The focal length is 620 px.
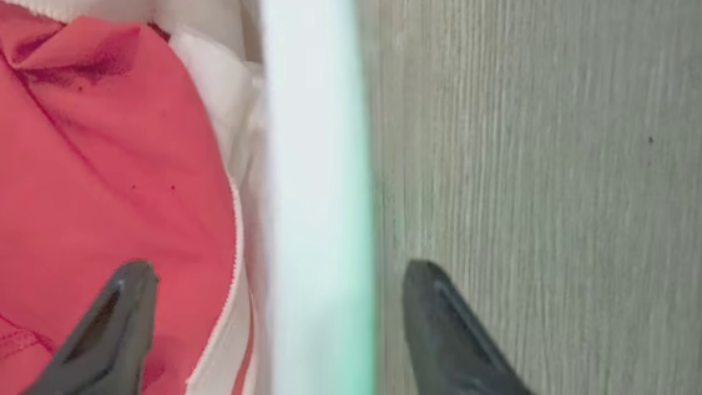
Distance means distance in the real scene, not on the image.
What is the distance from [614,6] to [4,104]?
0.204 meters

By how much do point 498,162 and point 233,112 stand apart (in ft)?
0.335

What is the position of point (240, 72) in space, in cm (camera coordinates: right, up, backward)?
(-3.3, 3.8, -18.1)

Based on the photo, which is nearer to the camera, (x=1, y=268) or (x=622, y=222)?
(x=1, y=268)

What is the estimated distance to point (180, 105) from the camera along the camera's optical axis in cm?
17.8

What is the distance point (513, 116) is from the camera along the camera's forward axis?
0.229 m

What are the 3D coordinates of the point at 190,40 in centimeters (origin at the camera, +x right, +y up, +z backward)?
(-4.8, 4.7, -17.8)

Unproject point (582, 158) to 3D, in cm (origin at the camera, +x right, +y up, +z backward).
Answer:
(8.1, 1.4, -23.0)

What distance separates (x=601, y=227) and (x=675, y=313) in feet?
0.133

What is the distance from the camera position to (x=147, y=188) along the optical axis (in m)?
0.175

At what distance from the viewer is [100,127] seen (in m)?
0.175

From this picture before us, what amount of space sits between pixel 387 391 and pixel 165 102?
0.145 metres

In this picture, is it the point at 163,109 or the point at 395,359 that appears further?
the point at 395,359

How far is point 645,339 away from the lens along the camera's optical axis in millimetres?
239

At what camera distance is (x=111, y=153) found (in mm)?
176

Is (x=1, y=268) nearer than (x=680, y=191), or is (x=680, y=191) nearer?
(x=1, y=268)

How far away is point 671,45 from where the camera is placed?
0.224 m

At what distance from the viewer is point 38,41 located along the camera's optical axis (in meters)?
0.174

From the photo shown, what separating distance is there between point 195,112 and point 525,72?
120 millimetres

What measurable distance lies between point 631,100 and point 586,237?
0.051 m

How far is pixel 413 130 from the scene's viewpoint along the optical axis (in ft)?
0.757
